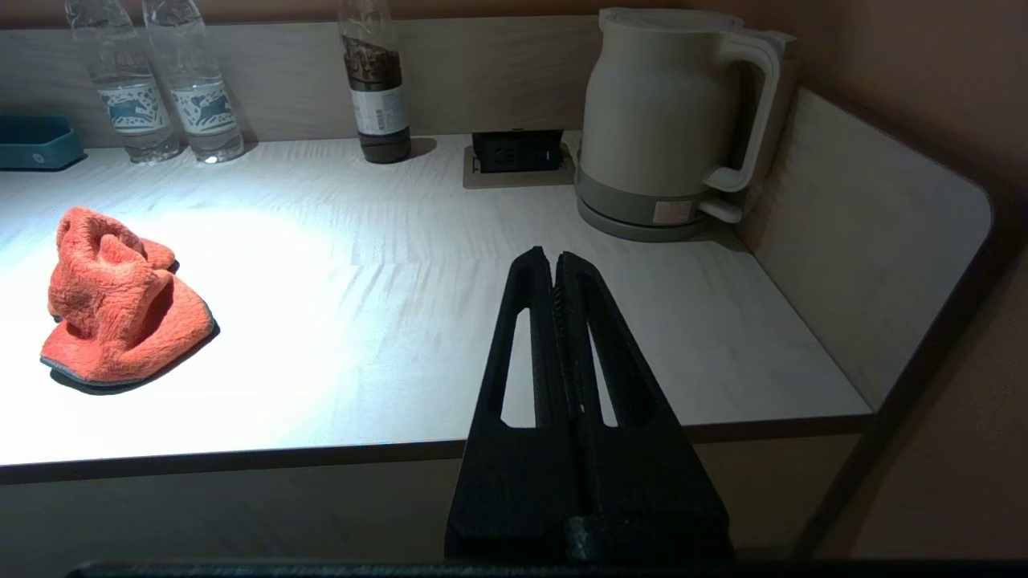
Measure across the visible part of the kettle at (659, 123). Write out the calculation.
True size ≈ 16.3 cm
Opposite edges: (585, 114), (766, 138)
Apparent size = √((766 - 585)² + (138 - 114)²) = 183 px
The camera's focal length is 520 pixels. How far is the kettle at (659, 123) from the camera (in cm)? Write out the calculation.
Distance from the camera = focal length × true size / apparent size = 520 × 16.3 / 183 = 46.3 cm
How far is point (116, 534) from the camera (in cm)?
35.5
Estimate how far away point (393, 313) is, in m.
0.426
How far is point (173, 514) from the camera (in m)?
0.347
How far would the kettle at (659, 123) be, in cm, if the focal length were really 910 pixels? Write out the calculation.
Distance from the camera = focal length × true size / apparent size = 910 × 16.3 / 183 = 81.1 cm
